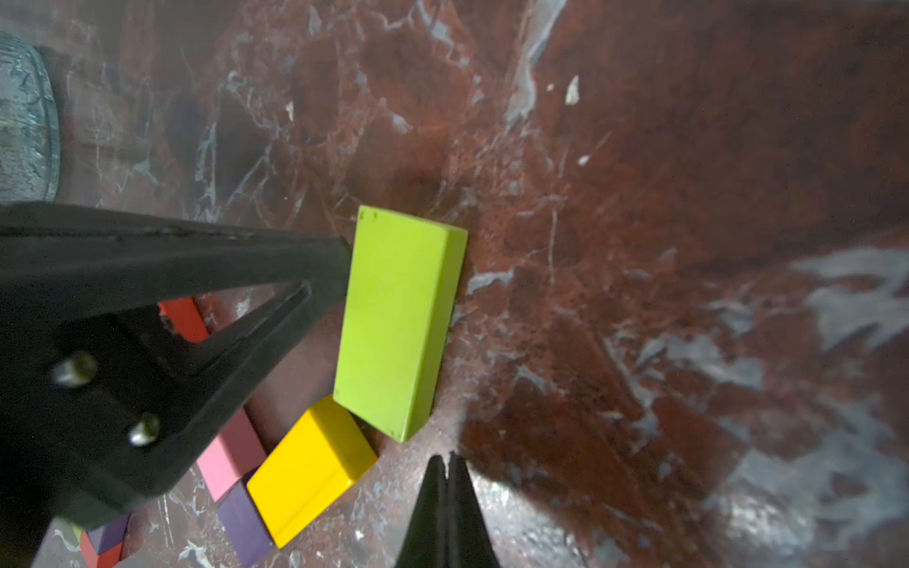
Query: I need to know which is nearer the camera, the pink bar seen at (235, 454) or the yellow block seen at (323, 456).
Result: The yellow block.
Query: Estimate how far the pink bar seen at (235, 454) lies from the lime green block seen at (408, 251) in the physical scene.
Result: Straight line: 13.0 cm.
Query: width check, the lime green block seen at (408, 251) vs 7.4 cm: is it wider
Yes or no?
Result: No
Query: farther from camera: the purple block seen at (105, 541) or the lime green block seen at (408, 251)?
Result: The purple block sits farther back.
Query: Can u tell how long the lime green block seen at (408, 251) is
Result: Estimated 6.0 cm.
